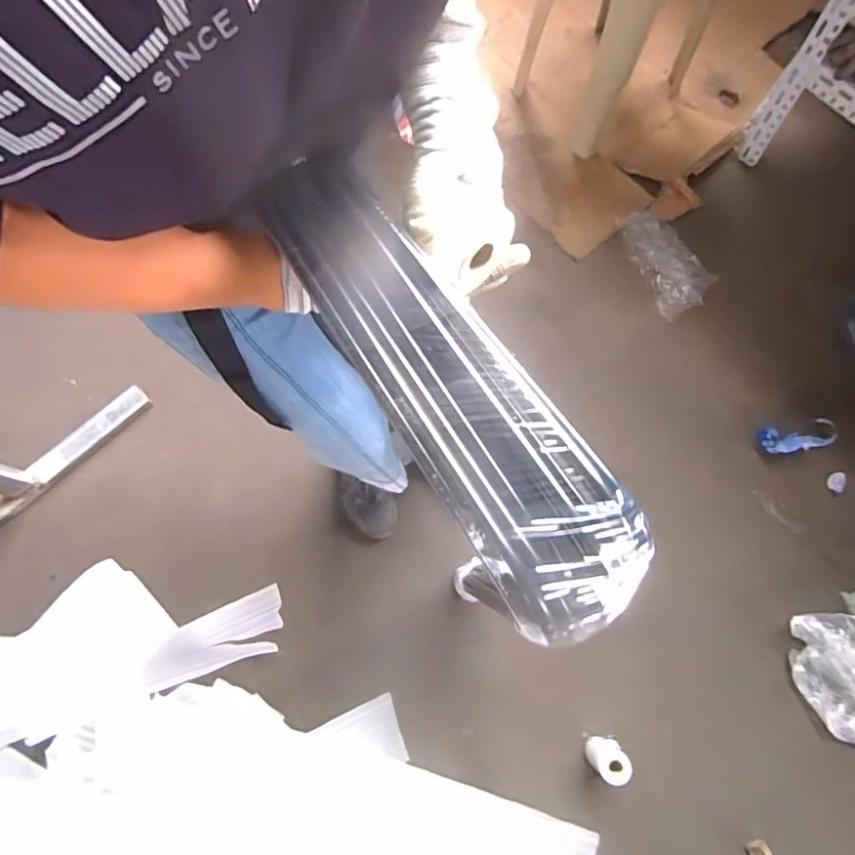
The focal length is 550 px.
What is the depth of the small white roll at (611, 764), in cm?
95.4
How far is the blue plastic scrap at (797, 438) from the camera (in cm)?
114.5
